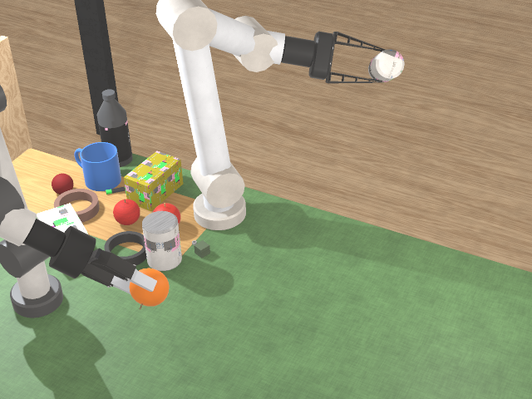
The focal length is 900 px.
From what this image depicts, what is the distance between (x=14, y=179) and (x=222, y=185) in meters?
0.463

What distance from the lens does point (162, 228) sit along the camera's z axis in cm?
184.3

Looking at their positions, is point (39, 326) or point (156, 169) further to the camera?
point (156, 169)

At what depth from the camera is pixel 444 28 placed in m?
4.567

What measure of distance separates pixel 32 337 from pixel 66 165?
584 millimetres

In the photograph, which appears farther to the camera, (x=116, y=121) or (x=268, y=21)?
(x=268, y=21)

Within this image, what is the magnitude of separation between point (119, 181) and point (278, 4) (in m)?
2.900

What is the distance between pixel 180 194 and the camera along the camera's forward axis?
83.39 inches

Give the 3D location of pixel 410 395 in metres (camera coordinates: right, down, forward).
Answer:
(0.259, 0.352, 1.620)

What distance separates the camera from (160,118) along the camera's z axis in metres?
3.961

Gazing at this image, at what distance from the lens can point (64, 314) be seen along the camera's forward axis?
1.808 m

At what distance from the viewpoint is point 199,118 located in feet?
6.052

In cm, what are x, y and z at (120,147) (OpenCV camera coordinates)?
(-35.3, -12.6, 218.0)

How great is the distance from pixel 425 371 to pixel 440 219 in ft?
5.700

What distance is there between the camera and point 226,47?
1.857m

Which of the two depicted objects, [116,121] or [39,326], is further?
[116,121]

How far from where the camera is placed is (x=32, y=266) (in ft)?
5.690
